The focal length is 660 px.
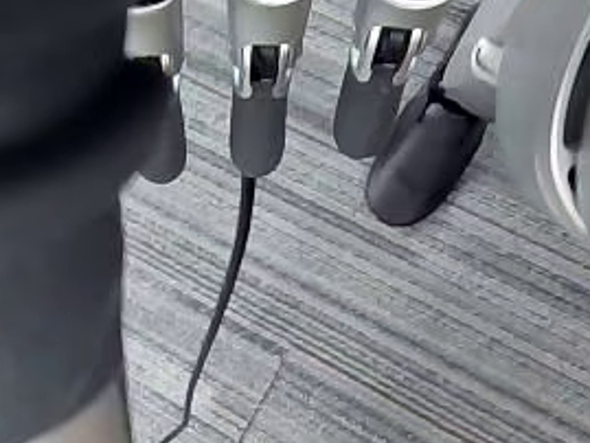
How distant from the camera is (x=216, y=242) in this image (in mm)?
615

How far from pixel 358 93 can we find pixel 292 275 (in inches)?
17.04

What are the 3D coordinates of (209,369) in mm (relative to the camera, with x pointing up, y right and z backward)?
(-140, -81, -616)

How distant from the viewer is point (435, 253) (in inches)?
23.26

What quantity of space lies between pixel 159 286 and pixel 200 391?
4.30 inches

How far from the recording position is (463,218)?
1.931 feet

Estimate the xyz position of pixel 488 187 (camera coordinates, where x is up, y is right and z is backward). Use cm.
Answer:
(2.4, 15.3, -58.7)

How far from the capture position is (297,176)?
1.995 ft

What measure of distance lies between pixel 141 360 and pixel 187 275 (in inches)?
3.86

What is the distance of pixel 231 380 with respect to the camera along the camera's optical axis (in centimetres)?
61.2

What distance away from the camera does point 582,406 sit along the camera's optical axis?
57.0 centimetres

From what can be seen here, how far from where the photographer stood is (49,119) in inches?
1.82

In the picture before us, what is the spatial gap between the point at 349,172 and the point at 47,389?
558 millimetres

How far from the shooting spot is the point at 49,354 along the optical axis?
0.05 metres

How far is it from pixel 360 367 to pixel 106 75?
0.57m

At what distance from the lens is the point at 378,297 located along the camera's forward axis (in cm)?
59.6

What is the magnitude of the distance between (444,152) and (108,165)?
52.0cm

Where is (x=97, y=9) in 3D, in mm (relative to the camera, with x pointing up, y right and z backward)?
(15, -14, -47)
